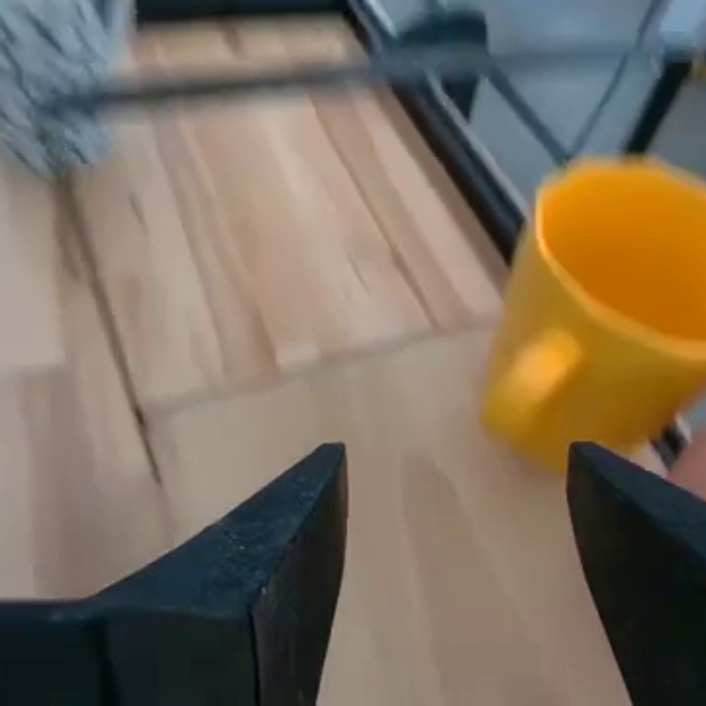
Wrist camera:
**Question:** If a loop walks image rows from top to bottom, which of the patterned mug or the handle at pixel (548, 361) does it hit first?
**Answer:** the patterned mug

**Question:** With a gradient filter shading the upper part of the frame, which of the patterned mug or the handle receives heavier shading?
**Answer:** the patterned mug

**Question:** Which side border of the image, right or left, has less space between it and the handle?
**Answer:** right

**Question:** If a box is put right beside the handle on its right-hand side in the picture, is it horizontally closer to the patterned mug than the handle is?
**Answer:** no

**Question:** Suppose you list the objects from nearest to farthest relative to the camera. Is the handle listed earlier than the patterned mug?
**Answer:** yes

